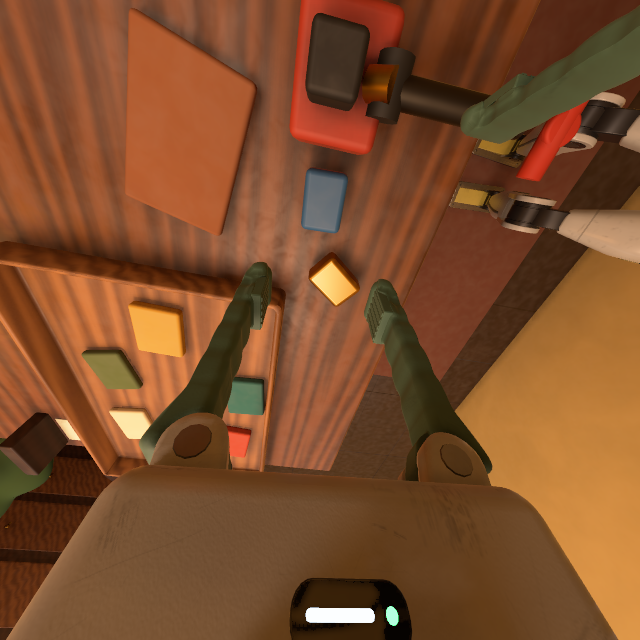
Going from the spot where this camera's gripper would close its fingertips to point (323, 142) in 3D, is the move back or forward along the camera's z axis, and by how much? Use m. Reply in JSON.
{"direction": "forward", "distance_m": 0.158}

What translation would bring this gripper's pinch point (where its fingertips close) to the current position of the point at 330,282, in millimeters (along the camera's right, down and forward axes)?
(21, -55, 304)

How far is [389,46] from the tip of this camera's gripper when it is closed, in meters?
0.33

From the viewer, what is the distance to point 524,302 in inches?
56.05

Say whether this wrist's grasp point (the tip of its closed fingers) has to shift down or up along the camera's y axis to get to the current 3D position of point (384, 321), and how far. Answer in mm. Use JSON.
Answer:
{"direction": "down", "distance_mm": 21}

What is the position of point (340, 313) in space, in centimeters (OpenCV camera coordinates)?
(5.0, -1.6, 57.9)

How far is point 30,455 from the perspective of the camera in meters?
0.77

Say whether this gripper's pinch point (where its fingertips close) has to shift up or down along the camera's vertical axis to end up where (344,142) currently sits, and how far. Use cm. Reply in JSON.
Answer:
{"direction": "up", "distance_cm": 22.5}

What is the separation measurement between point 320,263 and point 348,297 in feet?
0.30

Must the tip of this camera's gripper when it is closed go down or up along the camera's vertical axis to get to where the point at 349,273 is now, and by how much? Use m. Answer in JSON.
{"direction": "up", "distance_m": 0.074}

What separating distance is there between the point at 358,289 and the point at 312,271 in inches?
3.96

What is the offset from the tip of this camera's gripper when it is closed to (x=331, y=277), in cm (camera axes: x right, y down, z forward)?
(2.2, -6.4, 29.8)

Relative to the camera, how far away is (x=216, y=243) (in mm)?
488

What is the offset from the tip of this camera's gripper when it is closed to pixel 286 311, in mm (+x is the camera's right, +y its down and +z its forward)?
(-81, 0, 402)

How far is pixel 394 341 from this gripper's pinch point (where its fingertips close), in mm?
68

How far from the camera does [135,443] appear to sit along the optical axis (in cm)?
89.1

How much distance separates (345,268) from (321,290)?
6.5 cm

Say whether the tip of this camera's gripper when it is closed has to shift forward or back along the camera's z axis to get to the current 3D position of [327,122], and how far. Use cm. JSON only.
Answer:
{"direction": "forward", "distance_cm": 14.2}

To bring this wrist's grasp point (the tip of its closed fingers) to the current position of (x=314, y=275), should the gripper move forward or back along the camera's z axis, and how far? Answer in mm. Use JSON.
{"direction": "forward", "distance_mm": 297}

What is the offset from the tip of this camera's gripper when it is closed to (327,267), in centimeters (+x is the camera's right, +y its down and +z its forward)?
(1.4, -8.1, 28.6)
